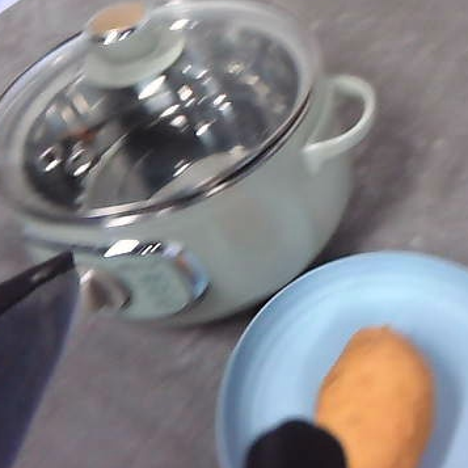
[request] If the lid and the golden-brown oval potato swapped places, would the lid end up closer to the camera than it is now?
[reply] Yes.
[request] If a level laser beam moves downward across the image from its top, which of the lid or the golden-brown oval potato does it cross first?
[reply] The lid.
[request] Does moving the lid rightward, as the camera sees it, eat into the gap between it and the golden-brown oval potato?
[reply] Yes.
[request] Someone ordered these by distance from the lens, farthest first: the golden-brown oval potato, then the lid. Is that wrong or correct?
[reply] Wrong.
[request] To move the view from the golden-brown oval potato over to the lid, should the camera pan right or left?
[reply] Left.
